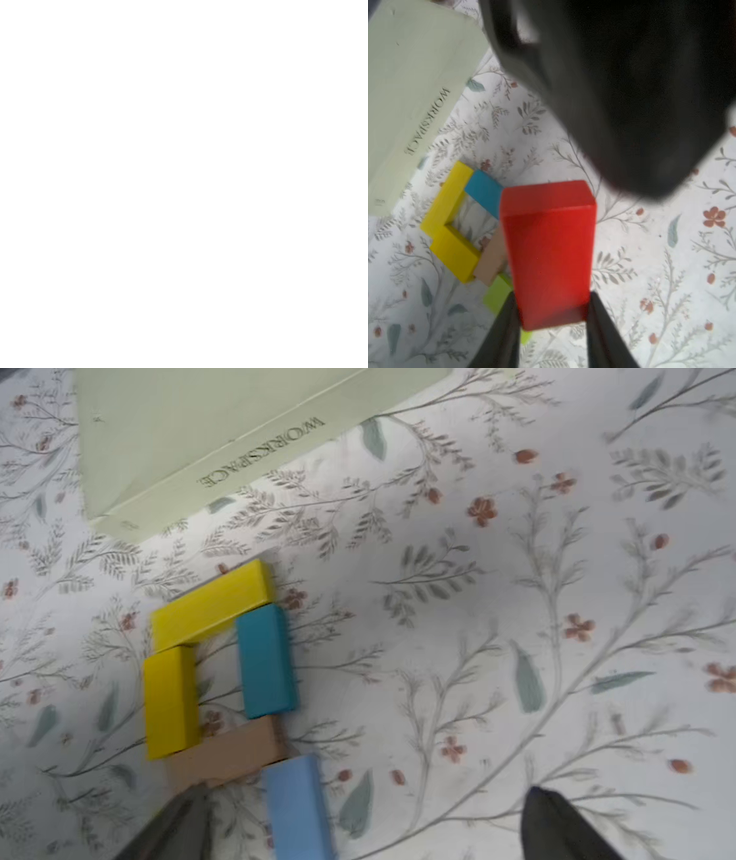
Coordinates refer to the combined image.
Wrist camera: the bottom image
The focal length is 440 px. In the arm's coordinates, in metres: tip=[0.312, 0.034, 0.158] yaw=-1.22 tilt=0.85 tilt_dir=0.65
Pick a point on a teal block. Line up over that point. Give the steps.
Teal block: at (267, 663)
Where the gripper would land: (470, 767)
Offset right in the picture ≈ -0.116 m
Offset up in the picture ≈ 0.052 m
Picture right, in the arm's axes = (cos(yaw), sin(yaw)) = (cos(-1.22), sin(-1.22)) = (0.344, -0.939)
Picture up, in the arm's axes = (-sin(yaw), cos(yaw)) = (0.939, 0.344)
Move = offset right * picture right + offset up * picture up = -0.116 * (0.344, -0.939) + 0.052 * (0.939, 0.344) = (0.009, 0.127) m
Goal = tip + move = (0.312, 0.034) + (0.009, 0.127) = (0.321, 0.161) m
Length of the move = sqrt(0.009^2 + 0.127^2) = 0.127 m
Lined up before the move (within 0.02 m)? 0.127 >= 0.02, so no
